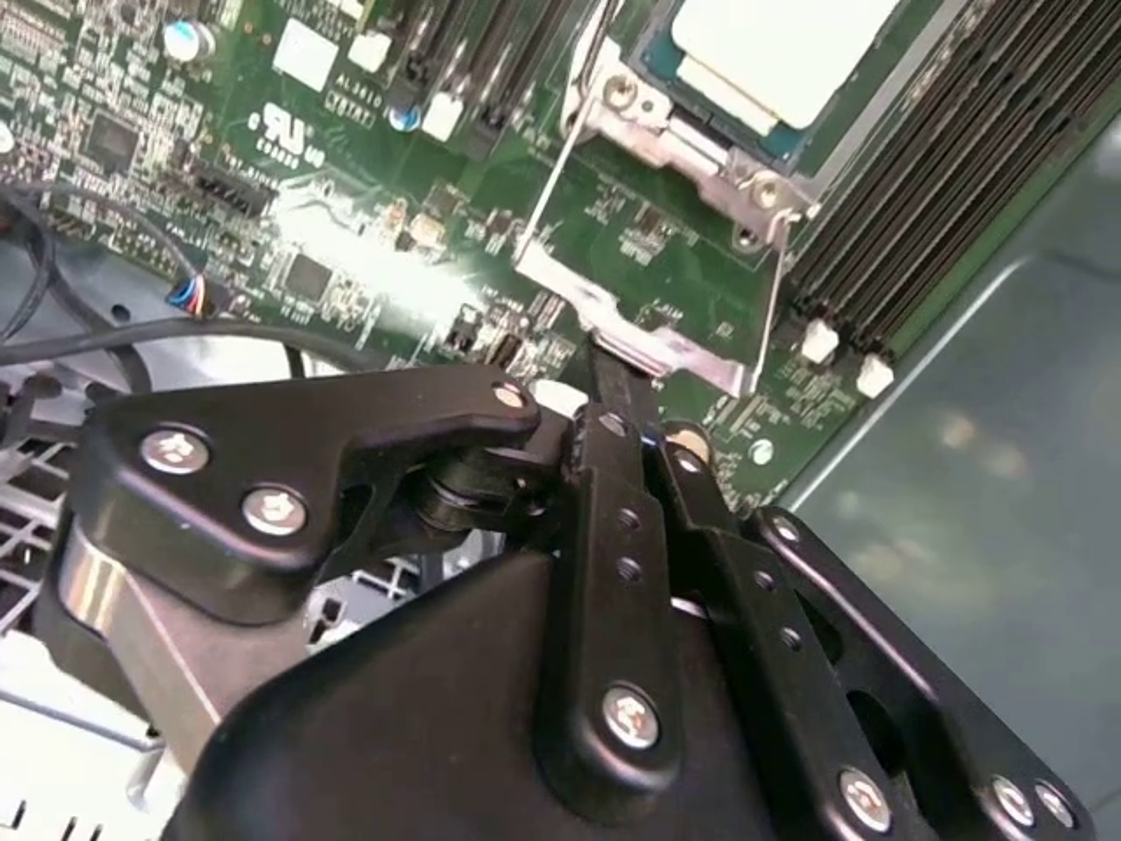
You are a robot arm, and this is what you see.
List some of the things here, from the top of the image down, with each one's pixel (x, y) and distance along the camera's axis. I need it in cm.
- black memory slot: [430, 44]; 17.0 cm
- black memory slot: [493, 48]; 17.2 cm
- black memory slot: [508, 95]; 17.7 cm
- black memory slot: [1053, 127]; 18.2 cm
- black memory slot: [985, 169]; 18.7 cm
- black memory slot: [943, 186]; 18.9 cm
- black memory slot: [839, 232]; 19.3 cm
- green circuit board: [380, 237]; 19.6 cm

